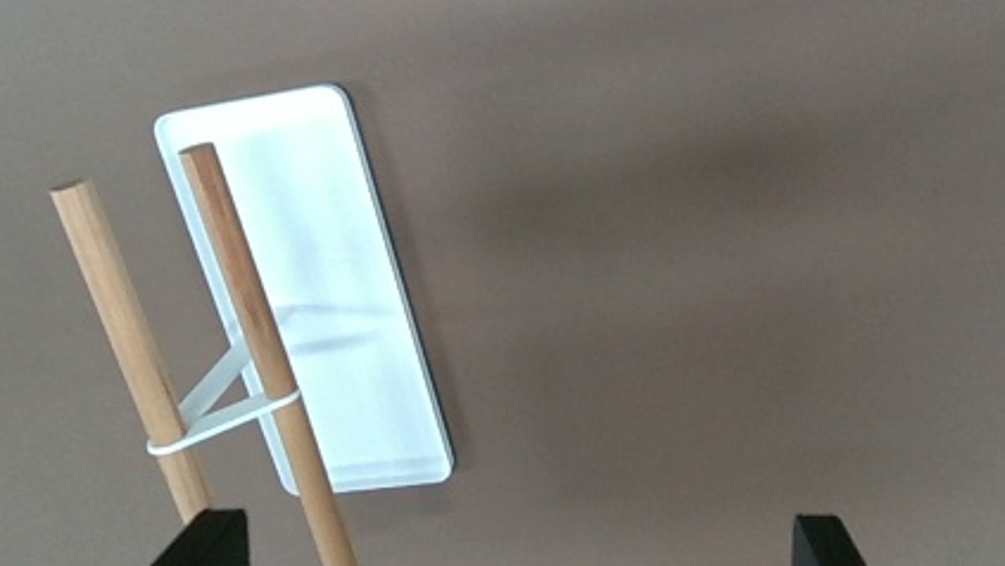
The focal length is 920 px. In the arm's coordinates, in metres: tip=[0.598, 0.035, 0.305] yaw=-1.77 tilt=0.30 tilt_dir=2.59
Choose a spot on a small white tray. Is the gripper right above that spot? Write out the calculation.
Small white tray: pixel (293, 148)
Going straight down, the gripper lands at: (629, 80)
Gap right in the picture ~ -0.174 m
Gap up in the picture ~ -0.037 m
Picture right, in the arm's axes = (cos(yaw), sin(yaw)) = (cos(-1.77), sin(-1.77)) = (-0.198, -0.980)
Picture up, in the arm's axes = (-sin(yaw), cos(yaw)) = (0.980, -0.198)
Move = gap right * picture right + gap up * picture up = -0.174 * (-0.198, -0.980) + (-0.037) * (0.980, -0.198) = (-0.002, 0.178) m
Goal = tip + move = (0.598, 0.035) + (-0.002, 0.178) = (0.596, 0.213) m
Length of the move = sqrt((-0.002)**2 + 0.178**2) = 0.178 m
Lined up (within 0.02 m)? 0.178 >= 0.02, so no
